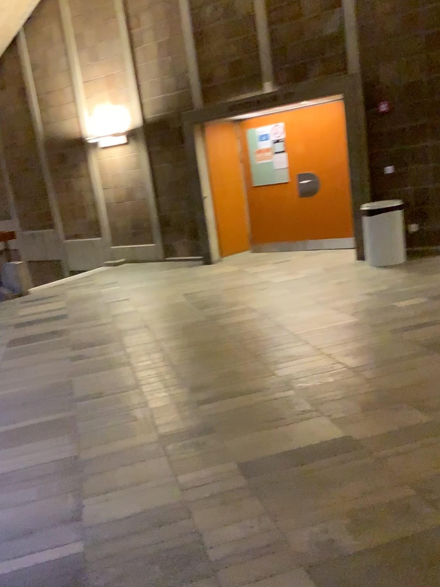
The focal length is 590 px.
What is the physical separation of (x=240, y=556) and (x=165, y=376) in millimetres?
2092

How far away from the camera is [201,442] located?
3131mm

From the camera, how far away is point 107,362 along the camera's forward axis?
467cm

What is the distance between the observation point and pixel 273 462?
283 centimetres

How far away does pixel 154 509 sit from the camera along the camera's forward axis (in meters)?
2.57

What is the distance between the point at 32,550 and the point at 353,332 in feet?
9.63

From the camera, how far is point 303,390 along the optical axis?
3630mm

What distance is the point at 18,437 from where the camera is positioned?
3532 mm

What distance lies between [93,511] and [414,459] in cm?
146

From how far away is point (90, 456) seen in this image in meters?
3.14

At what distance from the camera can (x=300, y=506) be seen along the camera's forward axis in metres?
2.44

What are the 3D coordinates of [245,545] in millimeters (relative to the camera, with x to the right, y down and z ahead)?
(97, 959, 2239)

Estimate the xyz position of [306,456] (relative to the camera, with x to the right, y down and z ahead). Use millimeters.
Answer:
(416, 786, 2836)

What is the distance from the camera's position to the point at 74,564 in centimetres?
226

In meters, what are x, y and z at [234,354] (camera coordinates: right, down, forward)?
(0.11, 0.46, 4.44)
